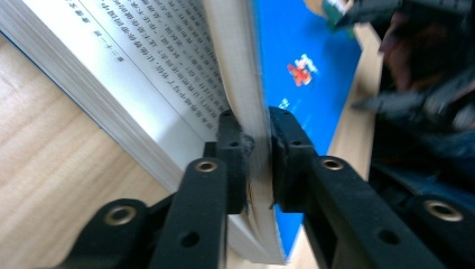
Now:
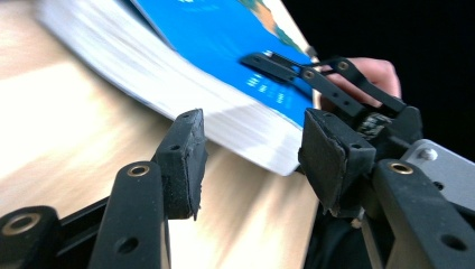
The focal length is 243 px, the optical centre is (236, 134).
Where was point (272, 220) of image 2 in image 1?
hidden
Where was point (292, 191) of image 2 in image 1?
hidden
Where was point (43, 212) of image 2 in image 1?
on the gripper
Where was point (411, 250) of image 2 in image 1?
on the gripper
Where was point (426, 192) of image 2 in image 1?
on the gripper
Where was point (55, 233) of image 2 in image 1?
on the gripper
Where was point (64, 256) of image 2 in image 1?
on the gripper
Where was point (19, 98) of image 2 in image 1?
out of view
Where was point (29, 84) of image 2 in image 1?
out of view
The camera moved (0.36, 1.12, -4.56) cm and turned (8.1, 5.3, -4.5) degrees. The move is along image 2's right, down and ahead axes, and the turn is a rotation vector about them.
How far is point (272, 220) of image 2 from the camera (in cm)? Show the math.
Same point in image 1: hidden, so can't triangulate
Depth by eye ≈ 22.4 cm
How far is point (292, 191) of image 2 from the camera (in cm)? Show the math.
Same point in image 1: hidden, so can't triangulate
Depth by eye ≈ 26.5 cm
